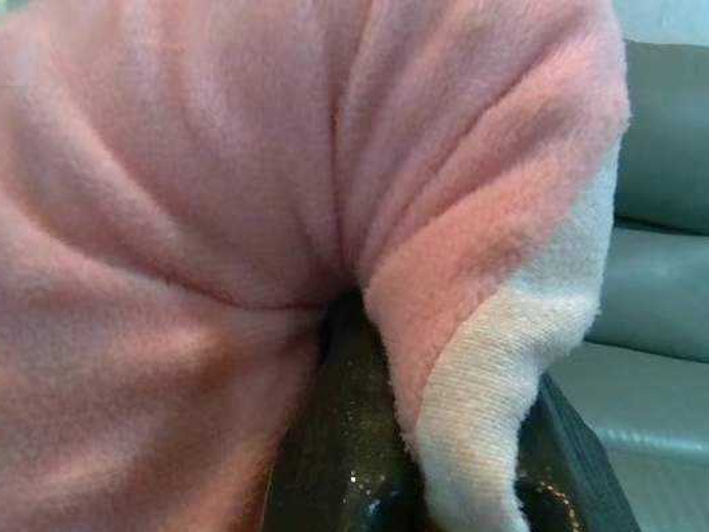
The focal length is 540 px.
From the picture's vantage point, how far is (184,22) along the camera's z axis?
7.5 cm

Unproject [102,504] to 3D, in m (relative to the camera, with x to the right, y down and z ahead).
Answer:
(-0.032, 0.031, 0.071)

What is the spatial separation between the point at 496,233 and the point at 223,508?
5.2 centimetres

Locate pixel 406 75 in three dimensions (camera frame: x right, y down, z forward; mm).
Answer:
(7, -24, 71)

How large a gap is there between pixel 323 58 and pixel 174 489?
6.2cm

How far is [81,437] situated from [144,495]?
0.038ft

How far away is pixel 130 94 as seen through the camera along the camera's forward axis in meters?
0.075

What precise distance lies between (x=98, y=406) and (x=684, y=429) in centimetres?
100.0

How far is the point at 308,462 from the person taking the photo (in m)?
0.061

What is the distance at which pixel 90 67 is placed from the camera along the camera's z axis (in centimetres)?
7.7

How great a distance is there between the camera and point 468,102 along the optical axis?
0.068 metres

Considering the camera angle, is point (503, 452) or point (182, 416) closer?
point (503, 452)

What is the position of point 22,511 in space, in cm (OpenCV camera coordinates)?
(-4.1, 3.0, 6.8)

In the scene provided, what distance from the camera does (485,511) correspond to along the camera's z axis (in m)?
0.054

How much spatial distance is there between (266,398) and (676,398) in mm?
1033

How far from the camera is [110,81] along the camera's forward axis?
7.6 centimetres

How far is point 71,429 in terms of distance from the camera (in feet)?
0.230

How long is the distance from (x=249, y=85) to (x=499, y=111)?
33mm

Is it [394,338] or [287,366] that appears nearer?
[394,338]

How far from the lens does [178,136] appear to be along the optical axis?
0.075 meters
